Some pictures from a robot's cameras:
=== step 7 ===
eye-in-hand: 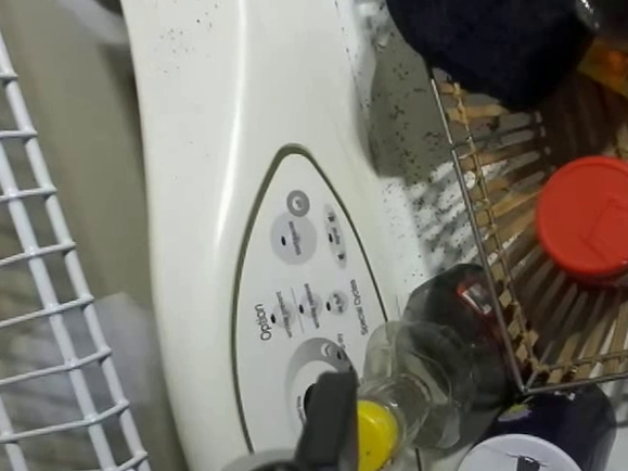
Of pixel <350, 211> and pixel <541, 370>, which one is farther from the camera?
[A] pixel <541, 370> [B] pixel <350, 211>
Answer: B
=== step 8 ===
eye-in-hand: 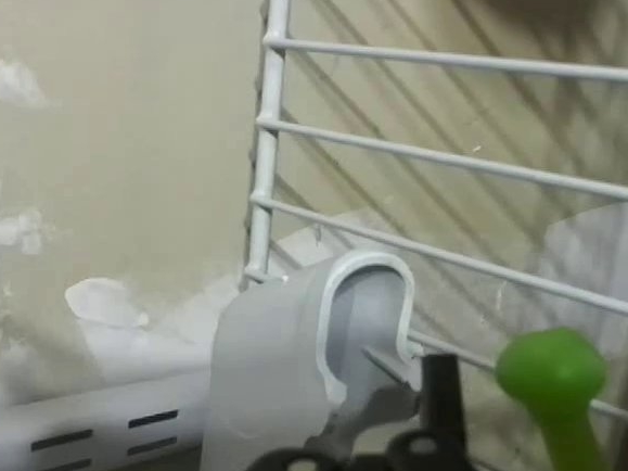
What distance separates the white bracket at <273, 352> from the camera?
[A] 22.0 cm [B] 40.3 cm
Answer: A
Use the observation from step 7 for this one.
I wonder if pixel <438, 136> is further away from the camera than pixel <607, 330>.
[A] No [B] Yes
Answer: B
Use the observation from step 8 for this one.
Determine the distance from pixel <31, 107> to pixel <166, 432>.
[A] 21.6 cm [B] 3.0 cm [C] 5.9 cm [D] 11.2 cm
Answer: D
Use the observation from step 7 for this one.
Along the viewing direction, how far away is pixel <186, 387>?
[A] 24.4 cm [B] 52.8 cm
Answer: B
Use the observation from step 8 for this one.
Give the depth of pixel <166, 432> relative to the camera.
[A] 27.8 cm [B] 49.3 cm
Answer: A
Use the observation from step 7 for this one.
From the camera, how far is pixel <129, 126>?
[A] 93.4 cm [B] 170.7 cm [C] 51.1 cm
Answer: A
